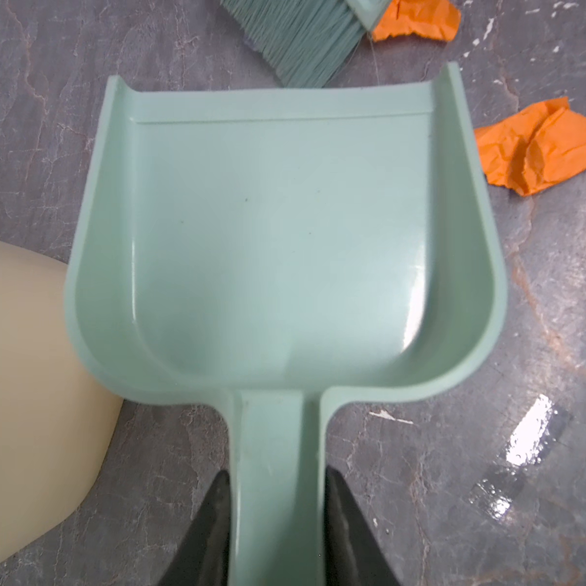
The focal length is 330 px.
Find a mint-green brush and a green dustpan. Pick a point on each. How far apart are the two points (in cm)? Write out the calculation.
Mint-green brush: pixel (304, 35), depth ~ 23.9 cm
Green dustpan: pixel (284, 282), depth ~ 13.0 cm
Offset across the image ~ 17.4 cm
Depth offset = 23.9 - 13.0 = 10.9 cm
Straight-line distance = sqrt(offset across the image**2 + depth offset**2) = sqrt(17.4**2 + 10.9**2) = 20.5 cm
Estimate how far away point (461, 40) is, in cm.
21.6
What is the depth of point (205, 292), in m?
0.131
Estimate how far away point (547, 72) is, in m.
0.201
